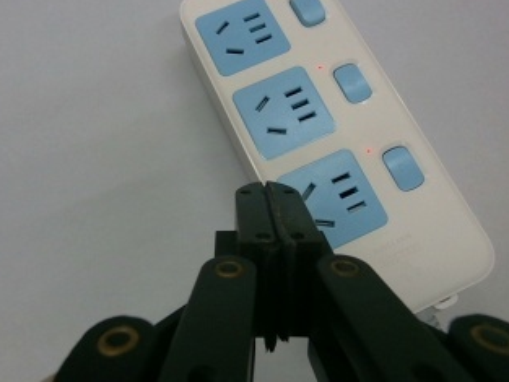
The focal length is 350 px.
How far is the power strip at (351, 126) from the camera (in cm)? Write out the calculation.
Actual size ≈ 6.6 cm
Opposite edges: (268, 179), (398, 97)
Size in the image = √((398 − 268)² + (179 − 97)²) = 154 px
Distance from the camera = focal length × actual size ÷ size in the image = 350 × 6.6 ÷ 154 = 15.0 cm
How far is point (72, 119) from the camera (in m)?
0.18
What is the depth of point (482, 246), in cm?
13.2
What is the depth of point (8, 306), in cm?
15.9
